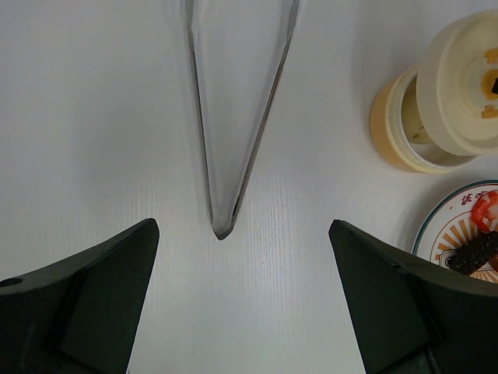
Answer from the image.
For alignment with the cream lunch box at <395, 132>, what lateral step should the arm take (mm)? right by 144 millimetres
Looking at this frame, how far are the fingertips from the patterned plate at <429, 226> (mm)? about 286 millimetres
Robot self-check: advance 100 millimetres in gripper direction; still short of the cream lunch box at <395, 132>? yes
